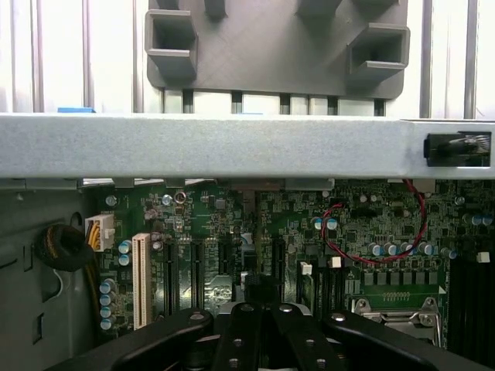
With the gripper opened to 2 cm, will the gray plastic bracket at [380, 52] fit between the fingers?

no

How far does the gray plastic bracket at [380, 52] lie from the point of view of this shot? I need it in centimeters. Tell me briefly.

Looks like 23.0 cm.

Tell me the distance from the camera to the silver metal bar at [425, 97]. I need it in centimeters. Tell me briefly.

I'd estimate 25.7 cm.

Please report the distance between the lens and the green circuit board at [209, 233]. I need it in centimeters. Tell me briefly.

23.2 cm or so.

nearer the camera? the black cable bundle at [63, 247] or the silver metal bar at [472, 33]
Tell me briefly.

The black cable bundle is closer.

